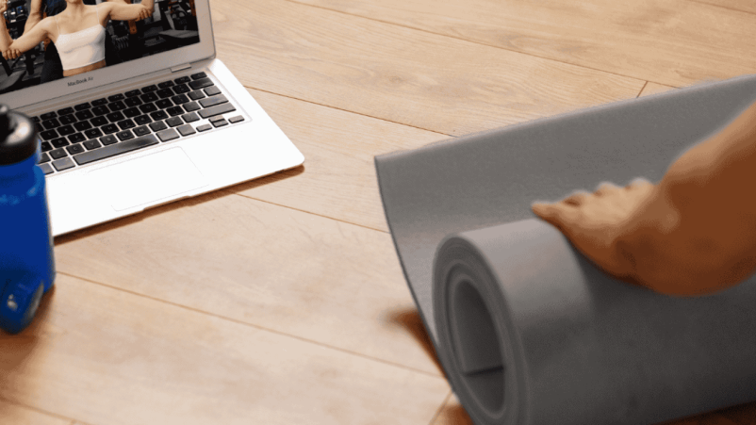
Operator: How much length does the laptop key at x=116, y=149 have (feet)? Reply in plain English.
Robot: Maybe 0.3 ft.
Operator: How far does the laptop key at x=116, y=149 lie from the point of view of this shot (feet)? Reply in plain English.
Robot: It's roughly 5.2 ft from the lens.
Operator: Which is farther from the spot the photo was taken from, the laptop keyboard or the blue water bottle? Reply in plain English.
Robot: I think the laptop keyboard.
